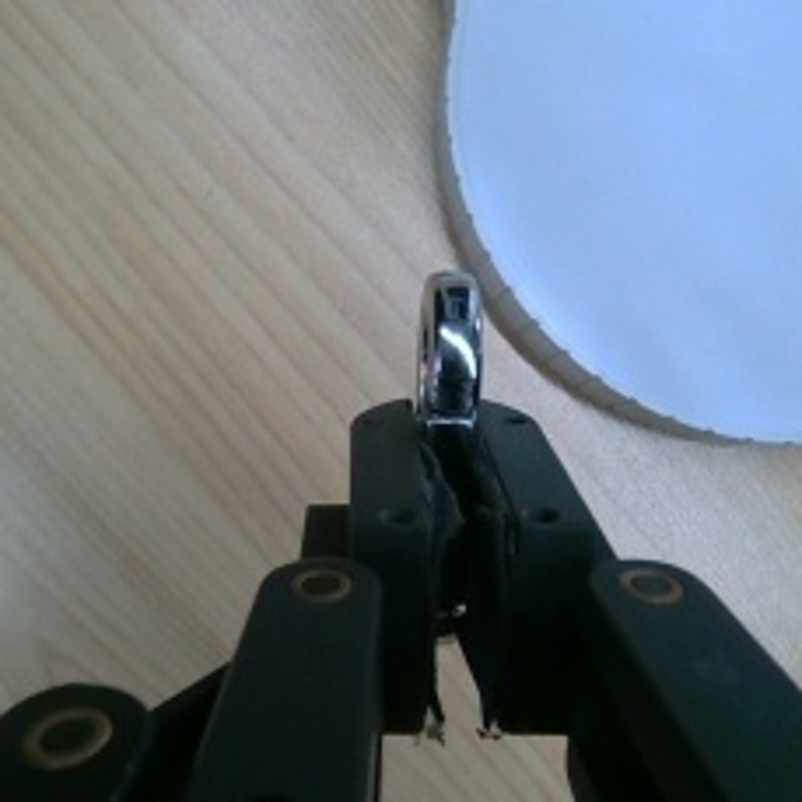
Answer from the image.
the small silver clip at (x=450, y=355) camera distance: 9.7 centimetres
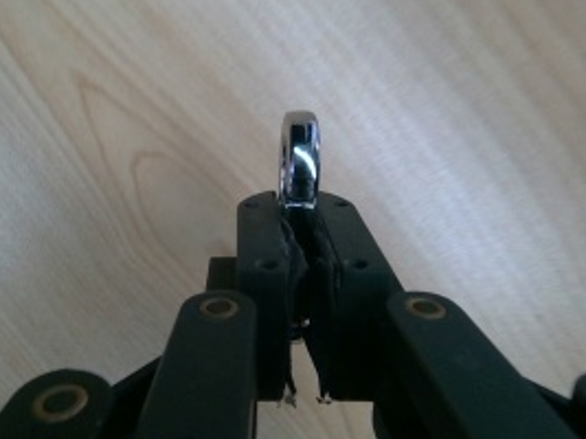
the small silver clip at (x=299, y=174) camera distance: 9.8 centimetres
